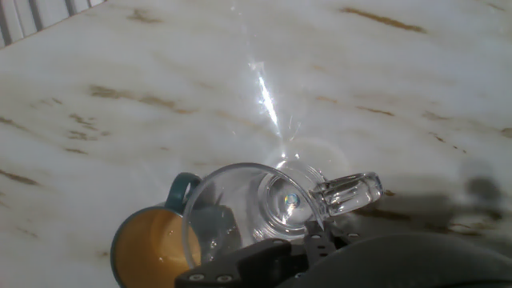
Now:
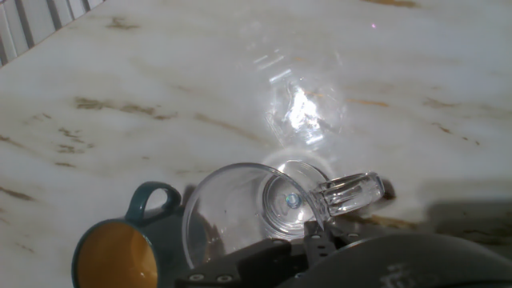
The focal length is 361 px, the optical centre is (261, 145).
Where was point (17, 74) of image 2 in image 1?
[23, 55]
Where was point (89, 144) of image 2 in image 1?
[103, 132]
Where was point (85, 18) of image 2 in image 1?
[103, 6]
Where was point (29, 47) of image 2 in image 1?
[37, 30]
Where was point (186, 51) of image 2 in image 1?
[210, 50]
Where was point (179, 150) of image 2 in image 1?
[198, 143]
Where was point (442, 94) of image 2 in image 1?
[438, 108]
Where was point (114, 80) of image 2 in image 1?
[132, 71]
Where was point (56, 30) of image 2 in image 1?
[70, 15]
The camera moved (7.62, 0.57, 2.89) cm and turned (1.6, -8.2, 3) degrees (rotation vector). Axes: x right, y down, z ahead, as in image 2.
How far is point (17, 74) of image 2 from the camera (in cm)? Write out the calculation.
In image 1: (23, 55)
Lens distortion: small
Without the rotation = (23, 55) rotated by (-1.6, 8.2, -3) degrees = (89, 82)
Disparity in x = 89 - 17 = 72 px
Pixels from centre = 89 - 261 = -172 px
Depth = (focal length × move right - pixels from centre × move ahead) / disparity = (361 × 7.62 - (-172) × 2.89) / 72 = (2750.82 - (-497.08)) / 72 = 3247.9 / 72 = 45.1 cm
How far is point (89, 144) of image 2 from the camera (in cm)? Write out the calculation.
In image 1: (103, 132)
Lens distortion: small
Without the rotation = (103, 132) rotated by (-1.6, 8.2, -3) degrees = (161, 149)
Disparity in x = 161 - 89 = 72 px
Pixels from centre = 161 - 261 = -100 px
Depth = (focal length × move right - pixels from centre × move ahead) / disparity = (361 × 7.62 - (-100) × 2.89) / 72 = (2750.82 - (-289)) / 72 = 3039.82 / 72 = 42.2 cm
